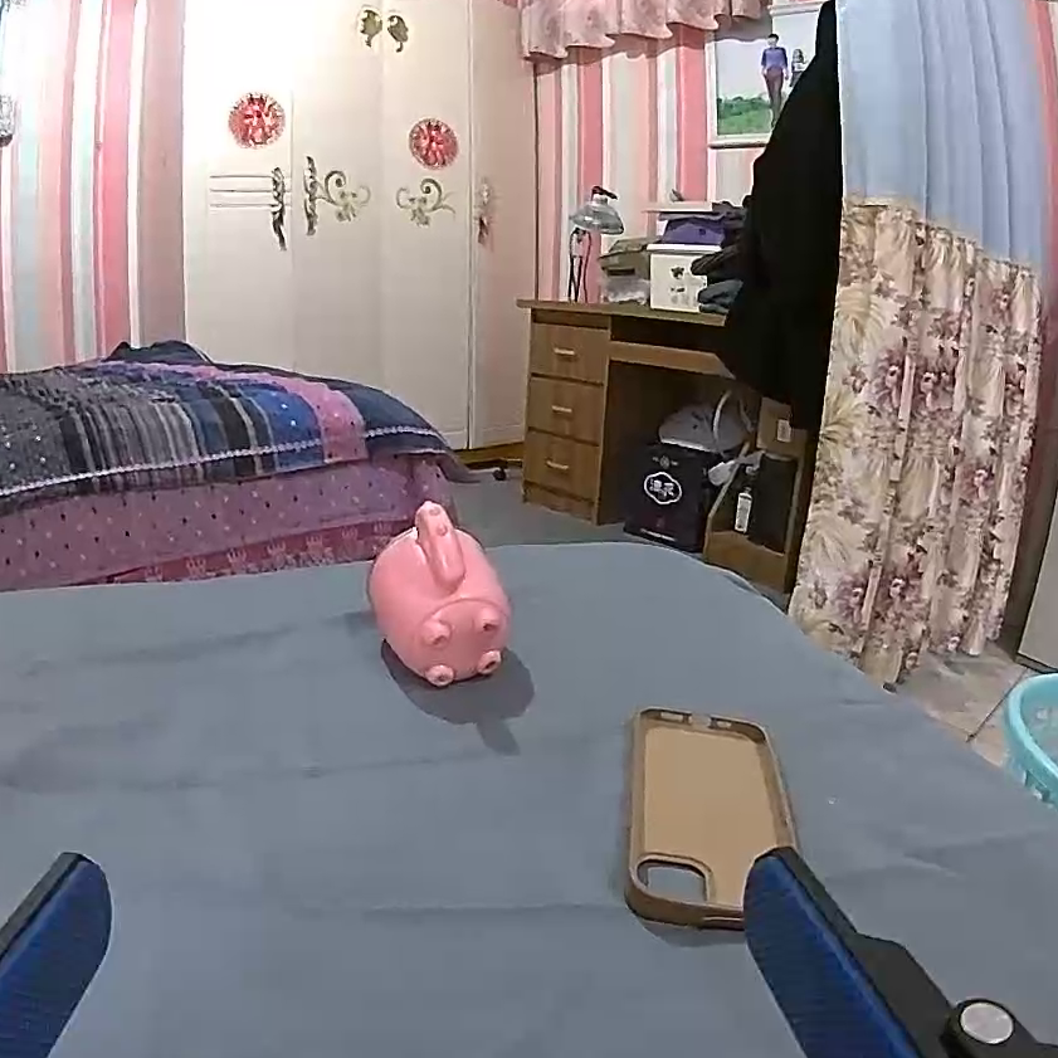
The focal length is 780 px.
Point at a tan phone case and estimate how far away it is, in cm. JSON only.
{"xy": [701, 810], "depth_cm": 33.3}
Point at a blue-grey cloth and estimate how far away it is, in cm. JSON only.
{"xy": [298, 974], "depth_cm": 25.2}
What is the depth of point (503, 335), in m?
3.141
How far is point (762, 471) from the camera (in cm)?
202.8
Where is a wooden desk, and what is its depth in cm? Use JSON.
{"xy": [614, 396], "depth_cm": 238.4}
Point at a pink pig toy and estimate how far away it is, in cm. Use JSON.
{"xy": [438, 595], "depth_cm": 42.3}
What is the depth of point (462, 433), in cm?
318.8
